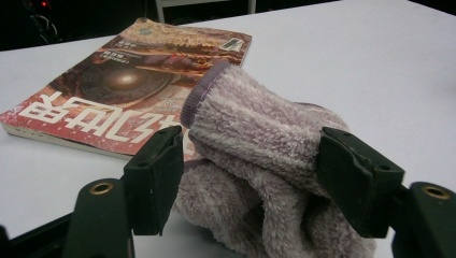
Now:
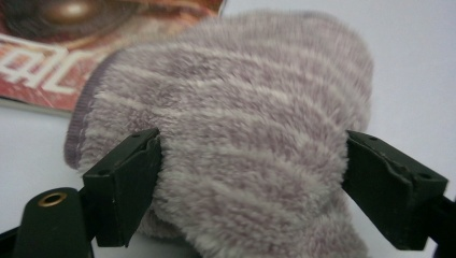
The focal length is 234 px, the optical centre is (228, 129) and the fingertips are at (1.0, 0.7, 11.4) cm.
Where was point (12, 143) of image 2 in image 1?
[83, 176]
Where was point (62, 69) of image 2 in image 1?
[119, 123]
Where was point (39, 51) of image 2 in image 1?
[103, 110]
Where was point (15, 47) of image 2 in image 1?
[87, 107]
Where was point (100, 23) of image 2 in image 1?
[145, 90]
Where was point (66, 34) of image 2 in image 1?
[121, 98]
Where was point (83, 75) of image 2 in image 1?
[133, 128]
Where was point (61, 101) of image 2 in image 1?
[119, 147]
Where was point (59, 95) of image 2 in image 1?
[117, 142]
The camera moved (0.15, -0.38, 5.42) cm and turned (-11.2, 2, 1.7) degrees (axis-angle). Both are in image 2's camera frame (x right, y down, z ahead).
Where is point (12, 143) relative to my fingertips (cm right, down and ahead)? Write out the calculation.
In image 1: (83, 176)
Lens distortion: small
Corrected for the turn = (83, 176) rotated by (11.2, -2, -1.7) degrees = (76, 135)
Disparity in x = 76 − 12 = 64 px
Pixels from centre = 76 − 228 = -152 px
Depth = (focal length × move right − pixels from centre × move ahead) / disparity = (234 × 0.15 − (-152) × 5.42) / 64 = (35.1 − (-823.84)) / 64 = 858.94 / 64 = 13.4 cm
Right of the camera = (x − centre x) × depth / focal length = (12 − 228) × 13.4 / 234 = -12.4 cm
Down from the camera = (y − centre y) × depth / focal length = (143 − 129) × 13.4 / 234 = 0.8 cm
From the fingertips = (right, down, depth) − fingertips = (-12.4, 0.8, 13.4) − (1.0, 0.7, 11.4) = (-13.4, 0.1, 2.0) cm
Would closing now pinch that exact spot? no
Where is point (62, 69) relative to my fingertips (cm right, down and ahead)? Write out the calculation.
In image 1: (119, 123)
Lens distortion: small
Corrected for the turn = (119, 123) rotated by (11.2, -2, -1.7) degrees = (105, 79)
Disparity in x = 105 − 62 = 43 px
Pixels from centre = 105 − 228 = -123 px
Depth = (focal length × move right − pixels from centre × move ahead) / disparity = (234 × 0.15 − (-123) × 5.42) / 43 = (35.1 − (-666.66)) / 43 = 701.76 / 43 = 16.3 cm
Right of the camera = (x − centre x) × depth / focal length = (62 − 228) × 16.3 / 234 = -11.6 cm
Down from the camera = (y − centre y) × depth / focal length = (69 − 129) × 16.3 / 234 = -4.2 cm
From the fingertips = (right, down, depth) − fingertips = (-11.6, -4.2, 16.3) − (1.0, 0.7, 11.4) = (-12.6, -4.9, 4.9) cm
Would closing now pinch that exact spot? no
